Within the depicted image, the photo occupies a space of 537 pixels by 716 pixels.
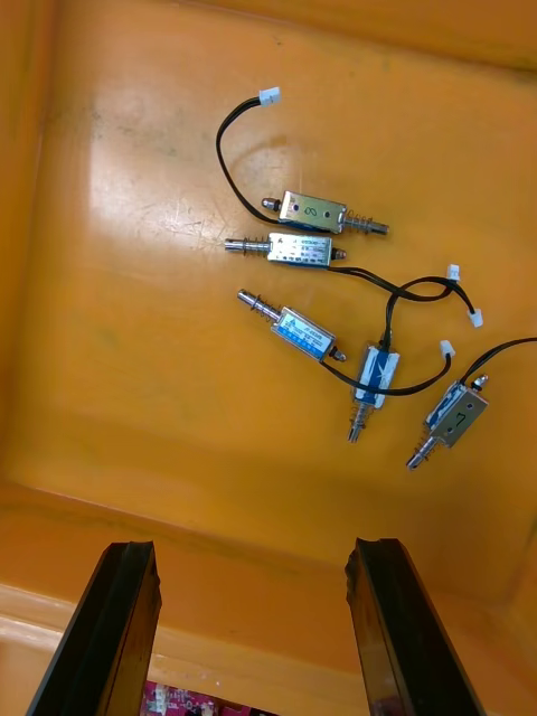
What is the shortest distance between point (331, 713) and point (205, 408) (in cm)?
15.0

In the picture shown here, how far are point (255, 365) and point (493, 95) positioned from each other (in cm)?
17.3

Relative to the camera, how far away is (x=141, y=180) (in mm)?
222

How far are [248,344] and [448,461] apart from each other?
0.407 ft

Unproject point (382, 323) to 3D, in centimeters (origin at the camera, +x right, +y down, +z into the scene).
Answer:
(6.4, -1.2, 22.5)

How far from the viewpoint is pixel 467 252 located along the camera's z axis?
0.216 meters

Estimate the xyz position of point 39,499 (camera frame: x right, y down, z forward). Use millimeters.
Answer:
(-125, 87, 250)

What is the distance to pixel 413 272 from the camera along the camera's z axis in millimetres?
220

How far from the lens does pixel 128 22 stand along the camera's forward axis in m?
0.211

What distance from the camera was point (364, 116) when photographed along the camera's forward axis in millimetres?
210

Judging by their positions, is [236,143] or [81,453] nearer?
[236,143]

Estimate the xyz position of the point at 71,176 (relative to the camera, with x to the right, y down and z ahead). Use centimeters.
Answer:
(-9.6, -8.8, 22.4)

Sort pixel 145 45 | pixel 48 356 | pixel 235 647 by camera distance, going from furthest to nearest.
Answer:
pixel 48 356, pixel 145 45, pixel 235 647

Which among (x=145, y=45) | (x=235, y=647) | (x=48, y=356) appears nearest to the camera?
(x=235, y=647)

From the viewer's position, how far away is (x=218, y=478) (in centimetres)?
24.6

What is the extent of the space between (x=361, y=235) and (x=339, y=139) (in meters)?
0.047

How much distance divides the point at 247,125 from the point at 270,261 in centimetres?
6.8

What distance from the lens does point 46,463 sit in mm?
252

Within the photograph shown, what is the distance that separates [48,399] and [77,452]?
0.034m

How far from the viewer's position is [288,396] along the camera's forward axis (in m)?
0.236

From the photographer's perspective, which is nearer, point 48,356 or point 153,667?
point 153,667

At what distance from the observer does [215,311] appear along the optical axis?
0.757ft

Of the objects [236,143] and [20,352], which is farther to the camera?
[20,352]
